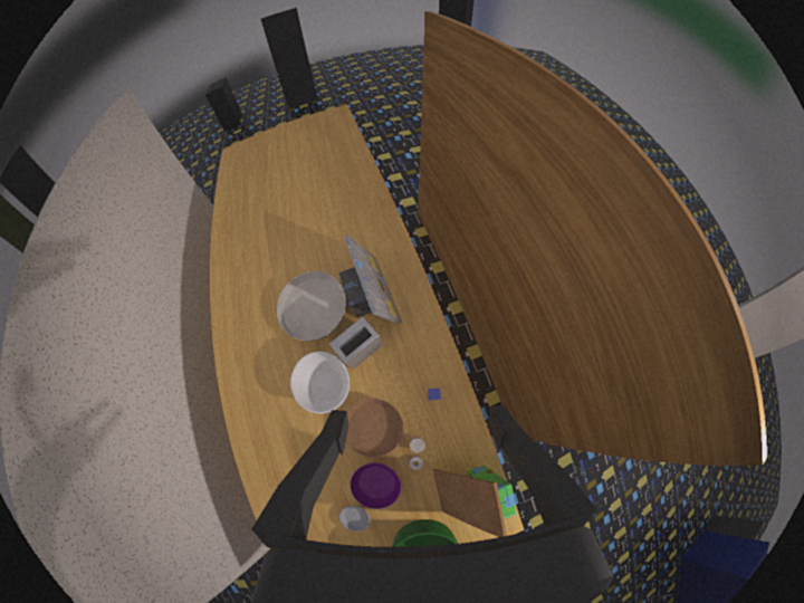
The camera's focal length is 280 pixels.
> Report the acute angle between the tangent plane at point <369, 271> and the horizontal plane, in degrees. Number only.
69
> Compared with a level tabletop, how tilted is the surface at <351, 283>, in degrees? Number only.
0
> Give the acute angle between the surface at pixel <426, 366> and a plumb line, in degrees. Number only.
90
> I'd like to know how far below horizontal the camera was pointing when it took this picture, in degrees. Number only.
69
